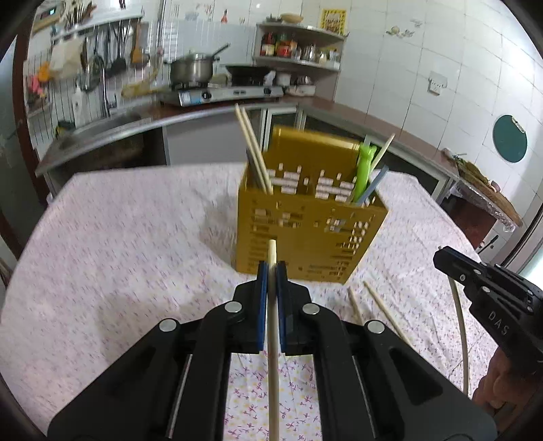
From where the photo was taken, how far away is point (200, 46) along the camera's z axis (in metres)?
1.041

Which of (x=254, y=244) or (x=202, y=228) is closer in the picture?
(x=254, y=244)

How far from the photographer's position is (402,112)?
1.246 meters

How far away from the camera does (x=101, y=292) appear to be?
193 millimetres

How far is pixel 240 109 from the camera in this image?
222 millimetres

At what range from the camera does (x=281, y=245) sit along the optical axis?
0.226 metres

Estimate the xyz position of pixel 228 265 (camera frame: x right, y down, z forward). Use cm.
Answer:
(-5.6, 6.4, 26.5)

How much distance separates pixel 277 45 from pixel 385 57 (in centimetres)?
88.1

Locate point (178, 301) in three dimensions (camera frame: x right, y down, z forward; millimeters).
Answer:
(-110, 101, 215)

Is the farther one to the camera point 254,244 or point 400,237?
point 400,237

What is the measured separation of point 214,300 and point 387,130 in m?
1.319

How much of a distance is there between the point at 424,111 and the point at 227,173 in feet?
5.142

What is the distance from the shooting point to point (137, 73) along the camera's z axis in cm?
86.1

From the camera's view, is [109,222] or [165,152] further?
[165,152]

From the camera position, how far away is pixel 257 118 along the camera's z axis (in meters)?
1.158

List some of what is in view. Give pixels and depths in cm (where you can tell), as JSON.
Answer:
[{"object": "green utensil", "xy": [363, 167], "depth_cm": 23.1}, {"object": "wooden chopstick", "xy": [273, 339]}, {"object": "sink", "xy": [98, 125]}, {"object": "yellow perforated utensil holder", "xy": [309, 234], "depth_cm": 21.4}, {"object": "pot", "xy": [193, 72], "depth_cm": 84.2}, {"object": "cloth", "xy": [118, 237], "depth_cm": 26.4}]

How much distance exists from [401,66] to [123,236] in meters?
1.863

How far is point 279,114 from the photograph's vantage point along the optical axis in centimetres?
122.6
